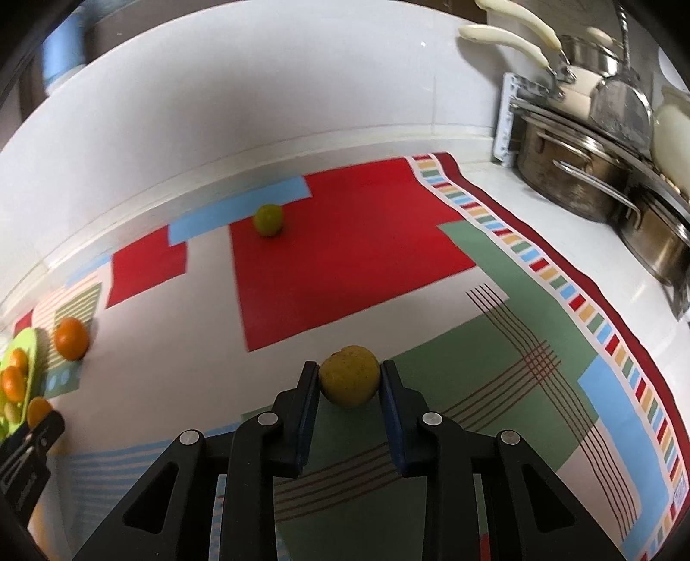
The camera is separated from the small yellow-green fruit near x=351, y=376 by 10.3 cm.
The camera is separated from the small green fruit near x=268, y=220 by 21.4 cm.
The camera is separated from the spot at x=468, y=300 by 16.7 cm.
The camera is separated from the spot at x=196, y=121 by 19.6 cm.
The camera is separated from the spot at x=214, y=455 by 6.1 cm.
The camera is separated from the spot at x=359, y=376 by 10.3 cm.
